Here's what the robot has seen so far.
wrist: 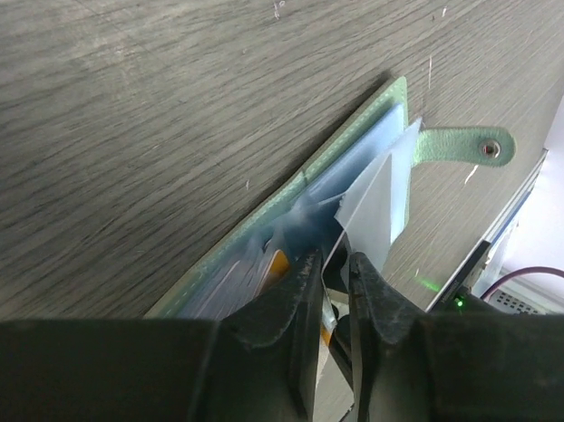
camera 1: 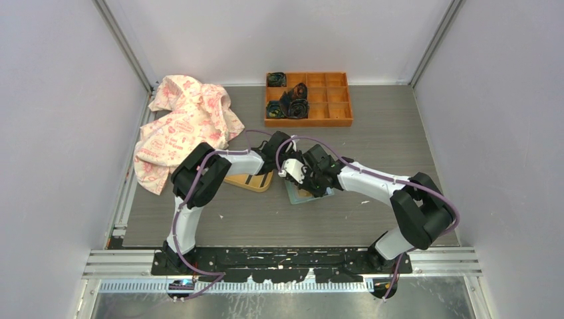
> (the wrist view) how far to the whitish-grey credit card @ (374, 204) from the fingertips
around 0.025 meters
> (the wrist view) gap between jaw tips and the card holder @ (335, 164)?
around 0.034 meters
